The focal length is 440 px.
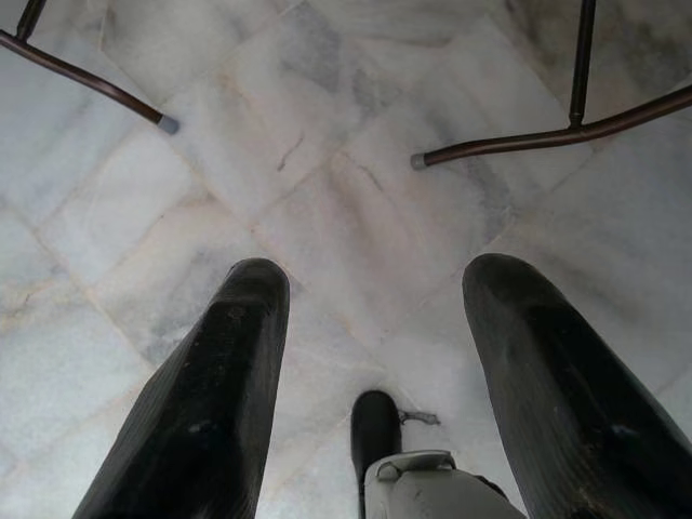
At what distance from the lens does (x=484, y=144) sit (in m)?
0.623

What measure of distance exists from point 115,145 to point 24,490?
54.1 cm

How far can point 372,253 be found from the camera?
2.249ft

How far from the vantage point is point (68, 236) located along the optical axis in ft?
2.324

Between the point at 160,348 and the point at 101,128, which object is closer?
the point at 160,348

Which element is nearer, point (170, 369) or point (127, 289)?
point (170, 369)

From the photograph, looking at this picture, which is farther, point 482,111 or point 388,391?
point 482,111

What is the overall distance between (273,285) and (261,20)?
0.839m

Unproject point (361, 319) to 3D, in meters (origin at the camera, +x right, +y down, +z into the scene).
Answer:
(0.024, 0.092, 0.664)

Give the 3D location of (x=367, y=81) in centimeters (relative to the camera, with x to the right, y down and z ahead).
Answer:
(3.7, -30.5, 75.8)

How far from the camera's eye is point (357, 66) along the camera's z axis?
76.5 centimetres

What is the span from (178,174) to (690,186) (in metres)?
0.842

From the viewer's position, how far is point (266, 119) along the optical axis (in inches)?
29.22

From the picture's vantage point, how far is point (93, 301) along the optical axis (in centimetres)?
68.5

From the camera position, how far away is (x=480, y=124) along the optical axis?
0.737 meters

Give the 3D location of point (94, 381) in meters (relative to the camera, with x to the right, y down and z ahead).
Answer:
(-0.378, 0.185, 0.661)

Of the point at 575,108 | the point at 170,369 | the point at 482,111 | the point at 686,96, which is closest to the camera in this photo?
the point at 170,369

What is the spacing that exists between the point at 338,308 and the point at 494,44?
556mm

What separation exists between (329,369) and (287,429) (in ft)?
0.343

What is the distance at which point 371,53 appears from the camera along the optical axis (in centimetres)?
77.3

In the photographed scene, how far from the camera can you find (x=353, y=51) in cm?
77.4

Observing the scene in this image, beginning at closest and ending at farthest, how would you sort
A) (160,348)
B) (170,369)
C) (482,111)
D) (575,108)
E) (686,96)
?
(170,369) < (686,96) < (575,108) < (160,348) < (482,111)

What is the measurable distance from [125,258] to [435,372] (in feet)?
1.676
